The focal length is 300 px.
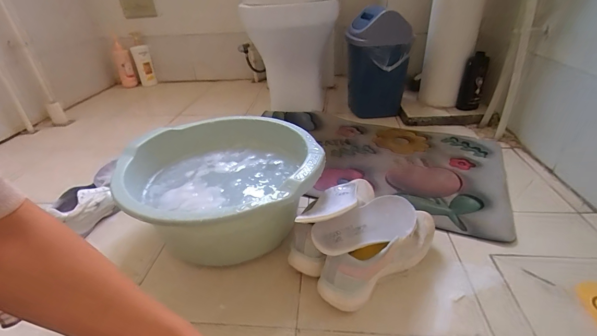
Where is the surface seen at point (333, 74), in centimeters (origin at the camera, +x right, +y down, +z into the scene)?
(17.6, -47.5, 154.6)

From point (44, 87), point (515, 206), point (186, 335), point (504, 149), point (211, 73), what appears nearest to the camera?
point (186, 335)

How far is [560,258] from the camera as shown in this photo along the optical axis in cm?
57.1

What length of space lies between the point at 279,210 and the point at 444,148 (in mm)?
607

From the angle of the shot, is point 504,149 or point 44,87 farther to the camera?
point 44,87

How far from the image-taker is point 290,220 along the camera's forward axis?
587 millimetres

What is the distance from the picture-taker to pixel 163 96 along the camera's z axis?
1846 mm

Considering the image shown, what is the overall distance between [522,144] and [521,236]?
1.435 ft

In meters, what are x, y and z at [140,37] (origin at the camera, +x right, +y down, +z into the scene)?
(-0.884, -0.729, 1.700)

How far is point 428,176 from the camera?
0.802m

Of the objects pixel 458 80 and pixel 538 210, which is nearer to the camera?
pixel 538 210

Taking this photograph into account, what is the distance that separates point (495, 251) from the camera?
0.591 m

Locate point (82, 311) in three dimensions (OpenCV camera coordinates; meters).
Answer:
(-0.191, 0.127, 0.270)

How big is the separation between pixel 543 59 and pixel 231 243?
972mm

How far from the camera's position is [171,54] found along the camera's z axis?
177.8cm

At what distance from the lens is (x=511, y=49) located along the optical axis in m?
0.896

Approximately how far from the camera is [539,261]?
570 millimetres

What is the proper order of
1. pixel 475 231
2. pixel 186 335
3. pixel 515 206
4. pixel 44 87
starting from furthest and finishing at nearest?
pixel 44 87 → pixel 515 206 → pixel 475 231 → pixel 186 335

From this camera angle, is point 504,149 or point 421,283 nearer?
point 421,283

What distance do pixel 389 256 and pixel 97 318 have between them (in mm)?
399

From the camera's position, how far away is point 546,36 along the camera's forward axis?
2.650ft

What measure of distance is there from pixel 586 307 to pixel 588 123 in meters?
0.558

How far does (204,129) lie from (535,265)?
0.777m
